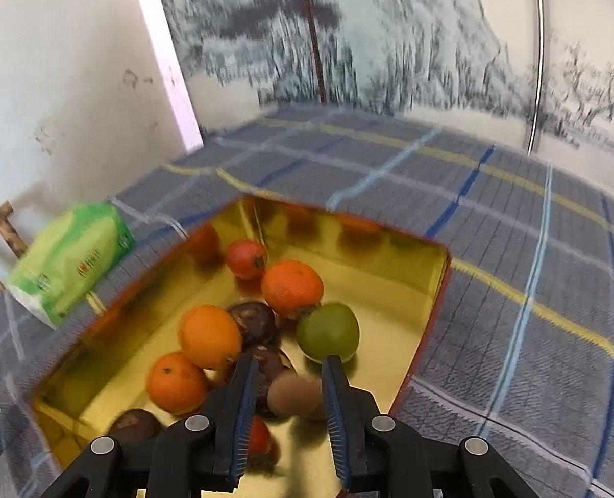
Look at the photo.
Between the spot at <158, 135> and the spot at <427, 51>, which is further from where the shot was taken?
The spot at <158, 135>

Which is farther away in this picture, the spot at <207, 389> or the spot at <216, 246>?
The spot at <216, 246>

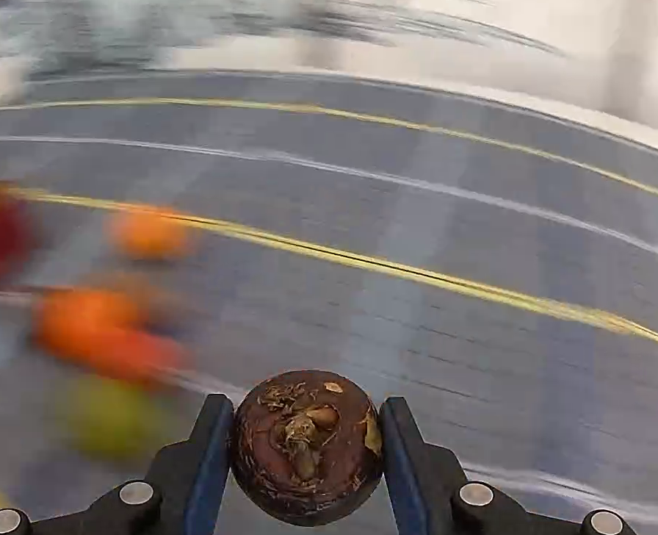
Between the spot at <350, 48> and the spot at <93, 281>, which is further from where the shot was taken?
The spot at <350, 48>

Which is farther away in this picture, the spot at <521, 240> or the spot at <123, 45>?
The spot at <123, 45>

